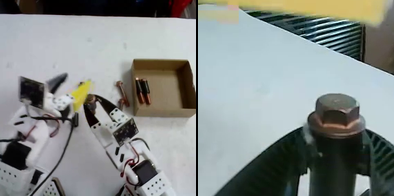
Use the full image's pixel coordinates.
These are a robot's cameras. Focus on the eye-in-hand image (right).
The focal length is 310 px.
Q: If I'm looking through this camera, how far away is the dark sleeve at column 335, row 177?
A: 0.117 meters.
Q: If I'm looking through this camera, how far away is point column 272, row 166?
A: 0.107 meters.
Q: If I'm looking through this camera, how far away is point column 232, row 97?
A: 0.420 meters.
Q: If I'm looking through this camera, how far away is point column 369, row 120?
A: 0.389 meters.
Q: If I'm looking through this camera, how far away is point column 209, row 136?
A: 0.348 meters.
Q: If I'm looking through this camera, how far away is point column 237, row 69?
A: 0.493 meters.
